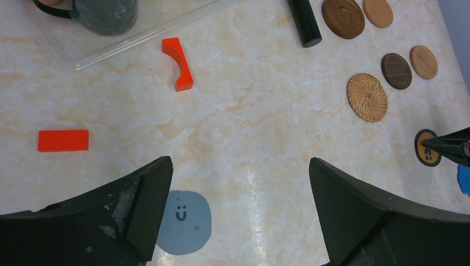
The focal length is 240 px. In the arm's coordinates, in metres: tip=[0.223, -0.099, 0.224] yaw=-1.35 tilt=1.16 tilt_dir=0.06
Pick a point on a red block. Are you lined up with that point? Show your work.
Red block: at (57, 141)
Where the gripper would land if it went straight down: (189, 182)
Gap right in the picture ≈ -0.165 m
Gap up in the picture ≈ 0.045 m
Picture right, in the arm's axes = (cos(yaw), sin(yaw)) = (cos(-1.35), sin(-1.35)) = (0.219, -0.976)
Picture up, in the arm's axes = (-sin(yaw), cos(yaw)) = (0.976, 0.219)
Move = gap right · picture right + gap up · picture up = -0.165 · (0.219, -0.976) + 0.045 · (0.976, 0.219) = (0.008, 0.171) m
New position = tip + move = (0.223, -0.099) + (0.008, 0.171) = (0.231, 0.072) m
Distance to move = √(0.008² + 0.171²) = 0.171 m
Lined up (within 0.02 m)? 0.171 ≥ 0.02, so no
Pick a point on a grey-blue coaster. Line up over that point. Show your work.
Grey-blue coaster: at (185, 231)
Where the gripper would land if it went straight down: (189, 182)
Gap right in the picture ≈ -0.003 m
Gap up in the picture ≈ -0.066 m
Picture right, in the arm's axes = (cos(yaw), sin(yaw)) = (cos(-1.35), sin(-1.35)) = (0.219, -0.976)
Picture up, in the arm's axes = (-sin(yaw), cos(yaw)) = (0.976, 0.219)
Move = gap right · picture right + gap up · picture up = -0.003 · (0.219, -0.976) + (-0.066) · (0.976, 0.219) = (-0.065, -0.012) m
New position = tip + move = (0.223, -0.099) + (-0.065, -0.012) = (0.158, -0.111) m
Distance to move = √((-0.065)² + (-0.012)²) = 0.066 m
Lined up already (within 0.02 m)? 0.066 ≥ 0.02, so no
